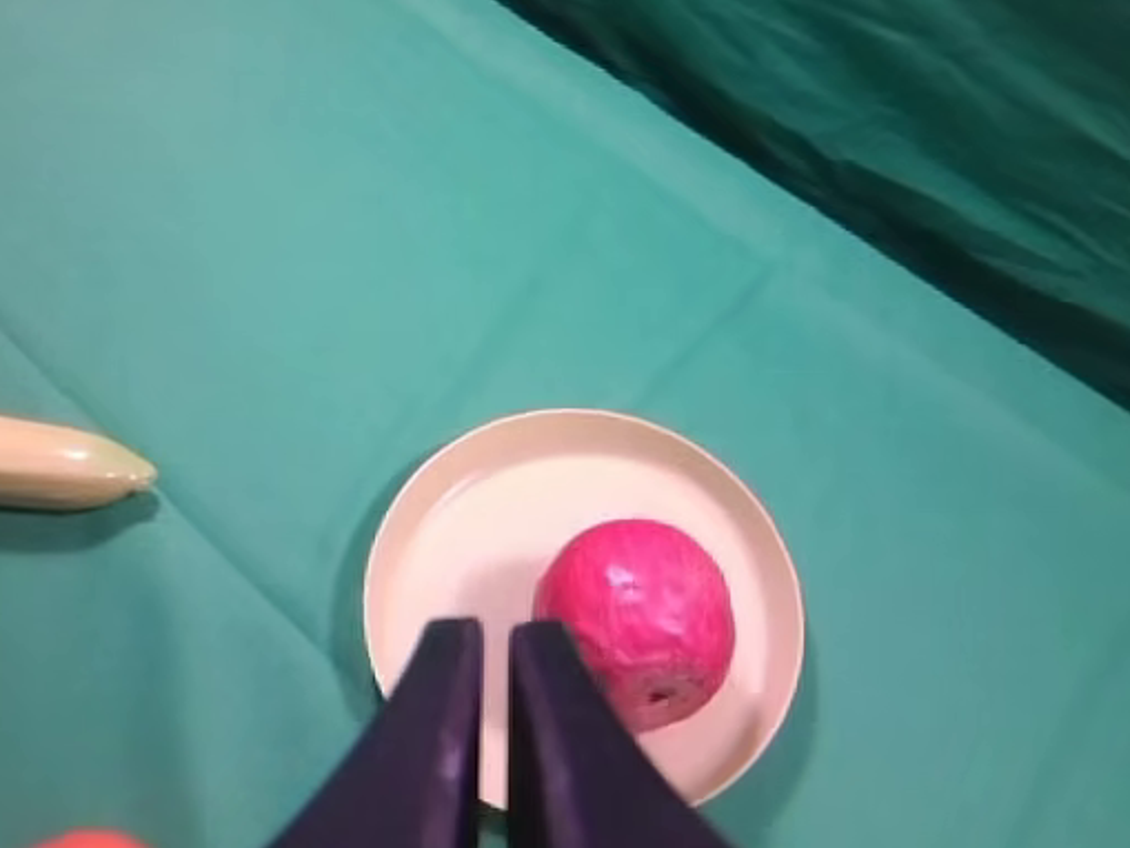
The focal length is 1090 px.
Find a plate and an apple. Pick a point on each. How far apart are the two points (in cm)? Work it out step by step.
Plate: pixel (482, 518), depth ≈ 49.4 cm
Apple: pixel (636, 591), depth ≈ 40.1 cm
Offset across the image ≈ 5.9 cm
Depth offset = 49.4 - 40.1 = 9.3 cm
Distance = √(offset across the image² + depth offset²) = √(5.9² + 9.3²) = 11.0 cm
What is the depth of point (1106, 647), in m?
0.478
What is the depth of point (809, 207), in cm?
60.7
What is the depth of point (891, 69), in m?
0.558
